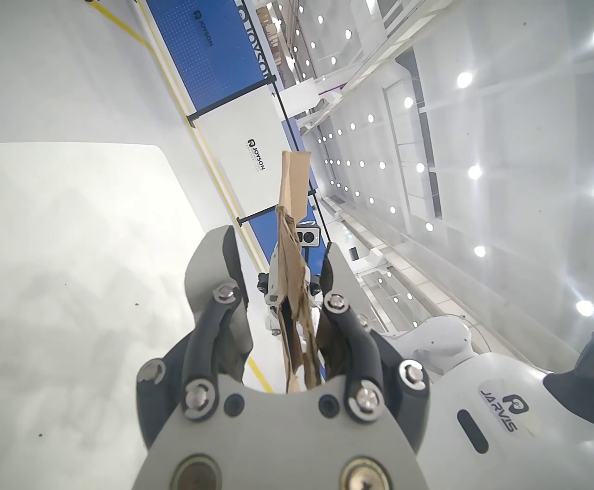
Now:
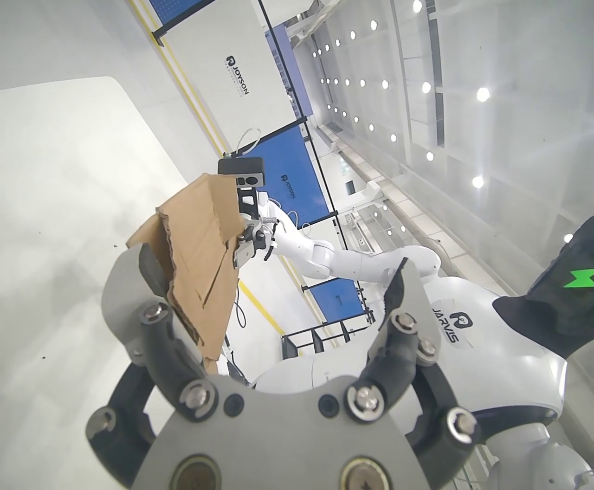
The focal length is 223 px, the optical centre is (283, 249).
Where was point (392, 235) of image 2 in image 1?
[398, 303]
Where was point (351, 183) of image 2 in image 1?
[354, 249]
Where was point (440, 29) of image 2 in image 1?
[430, 120]
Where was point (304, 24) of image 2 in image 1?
[311, 117]
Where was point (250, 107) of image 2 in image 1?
[265, 180]
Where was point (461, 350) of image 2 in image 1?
[522, 440]
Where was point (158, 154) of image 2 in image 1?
[188, 216]
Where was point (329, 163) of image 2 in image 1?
[333, 230]
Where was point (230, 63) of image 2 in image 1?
[250, 144]
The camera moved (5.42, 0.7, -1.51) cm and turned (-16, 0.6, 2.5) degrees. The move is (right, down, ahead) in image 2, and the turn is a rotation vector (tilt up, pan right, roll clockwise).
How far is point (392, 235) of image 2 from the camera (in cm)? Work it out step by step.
Match in image 1: (398, 303)
Lens distortion: small
With the camera's turn undone = (398, 303) rotated by (16, -0.6, -2.5) degrees = (393, 235)
Parallax in x = 393 - 392 = 1 px, too small to triangulate
Depth by eye: about 588.6 cm
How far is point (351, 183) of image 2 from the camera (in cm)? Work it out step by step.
Match in image 1: (354, 249)
Lens distortion: small
With the camera's turn undone = (354, 249) rotated by (16, -0.6, -2.5) degrees = (353, 182)
Parallax in x = 353 - 351 = 2 px, too small to triangulate
Depth by eye: about 641.3 cm
